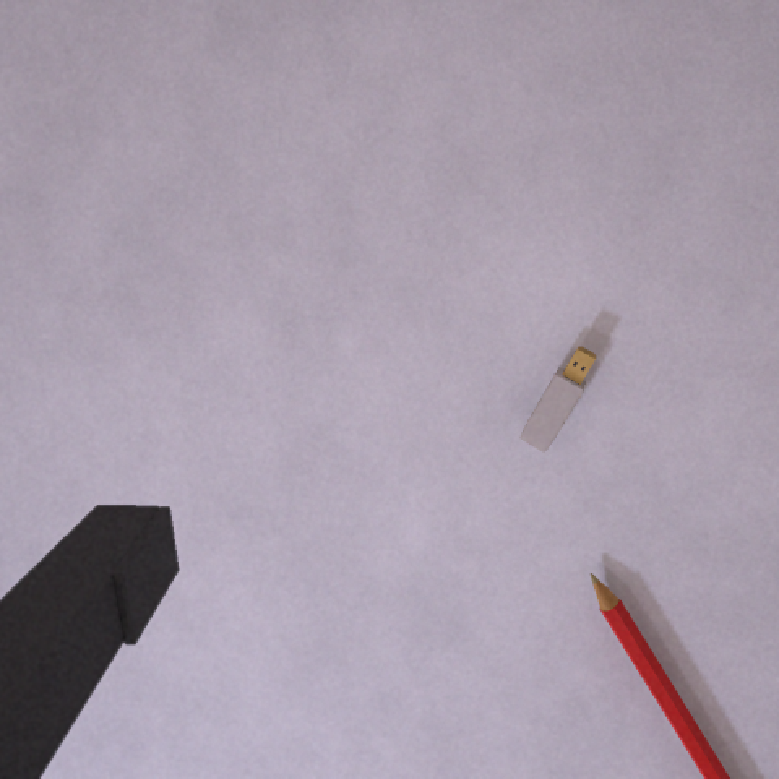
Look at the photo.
[INFO] the plug at (557, 401) distance along gripper axis: 0.183 m
[INFO] three-part gripper move to the pencil at (658, 682): right: 0.079 m / down: 0.173 m / forward: 0.163 m
[INFO] pixel (383, 169) axial distance ahead of gripper: 0.221 m
[INFO] pixel (693, 520) from gripper fingertips: 0.222 m
